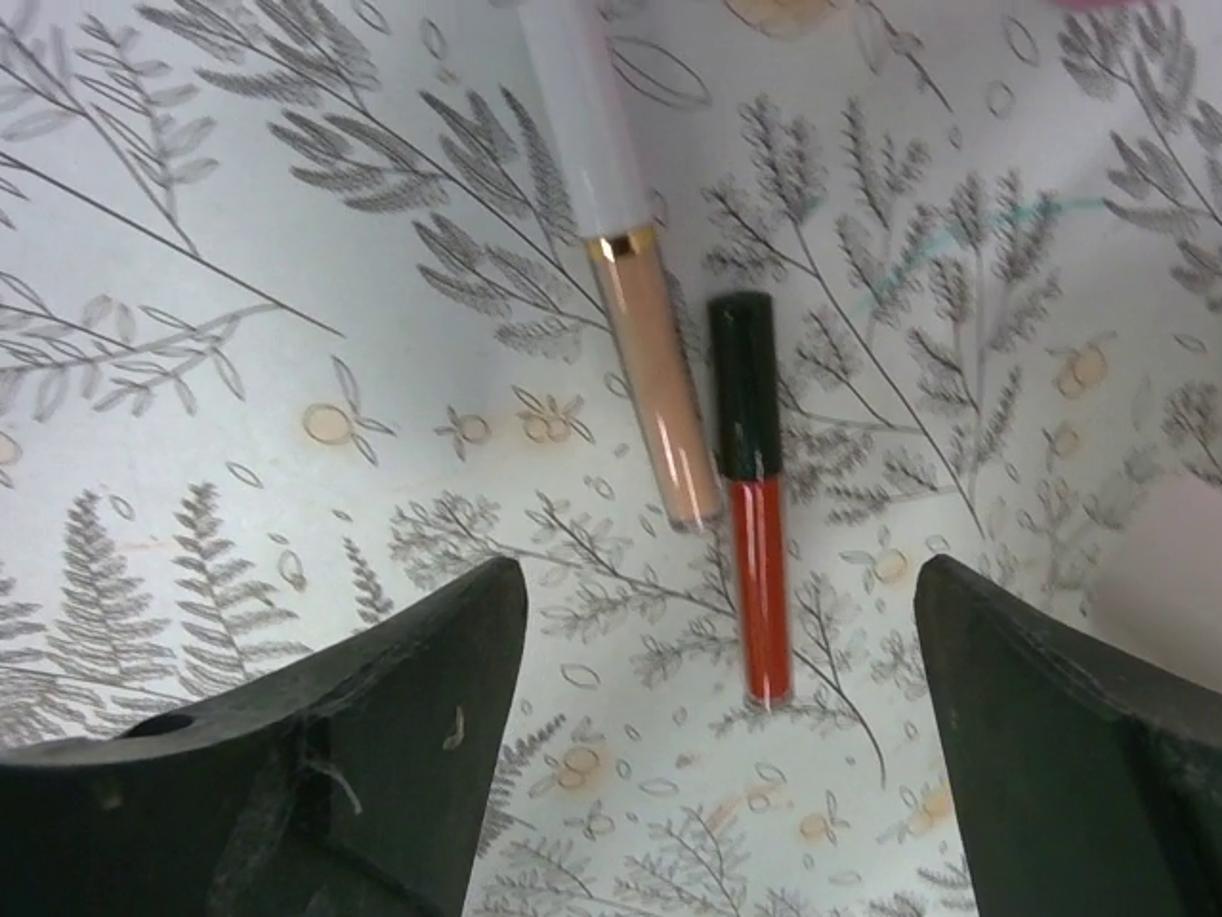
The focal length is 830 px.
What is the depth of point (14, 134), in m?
0.130
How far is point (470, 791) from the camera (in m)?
0.117
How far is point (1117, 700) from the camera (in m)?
0.079
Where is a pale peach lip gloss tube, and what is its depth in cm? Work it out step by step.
Location: (623, 276)
Endpoints: (595, 270), (658, 254)
Span in pixels = sqrt((658 - 595)^2 + (270 - 254)^2) = 65 px
Actual span: about 1.2 cm
Distance from the camera = focal length * actual span / span in pixels = 830 * 1.2 / 65 = 15.3 cm
